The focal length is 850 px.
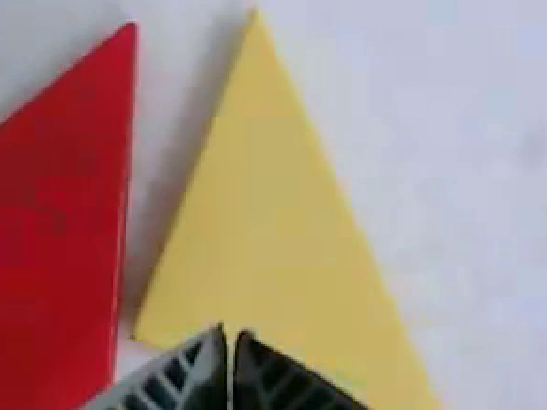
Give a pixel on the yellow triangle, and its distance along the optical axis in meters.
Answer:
(277, 245), 0.153 meters

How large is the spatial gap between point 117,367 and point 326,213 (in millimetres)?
47

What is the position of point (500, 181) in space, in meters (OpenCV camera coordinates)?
(0.044, -0.005, 0.168)

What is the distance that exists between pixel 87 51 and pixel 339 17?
0.048 metres

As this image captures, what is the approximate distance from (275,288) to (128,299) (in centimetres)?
2.7

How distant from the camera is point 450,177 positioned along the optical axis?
6.54 inches

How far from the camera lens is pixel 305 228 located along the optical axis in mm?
154

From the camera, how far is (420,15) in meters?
0.166

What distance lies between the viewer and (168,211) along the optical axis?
0.520 feet

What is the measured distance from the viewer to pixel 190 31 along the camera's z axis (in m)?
0.160

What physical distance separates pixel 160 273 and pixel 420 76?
2.47 inches

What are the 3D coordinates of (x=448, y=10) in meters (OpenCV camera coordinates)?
(0.034, -0.038, 0.167)

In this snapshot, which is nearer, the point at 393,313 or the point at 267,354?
the point at 267,354

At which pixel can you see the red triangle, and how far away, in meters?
(23, 245), 0.147 meters

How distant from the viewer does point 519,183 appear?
0.168 metres

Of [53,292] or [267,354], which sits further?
[53,292]

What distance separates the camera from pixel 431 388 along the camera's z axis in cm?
15.9

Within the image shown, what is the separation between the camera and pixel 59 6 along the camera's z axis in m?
0.157
